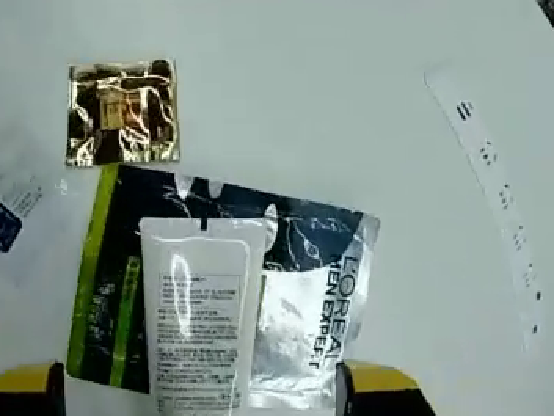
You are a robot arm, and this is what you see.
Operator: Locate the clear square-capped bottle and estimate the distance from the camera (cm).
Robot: I can't tell, because I don't see any clear square-capped bottle.
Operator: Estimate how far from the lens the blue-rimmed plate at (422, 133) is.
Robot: I can't see the blue-rimmed plate here.
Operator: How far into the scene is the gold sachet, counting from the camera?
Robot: roughly 16.5 centimeters
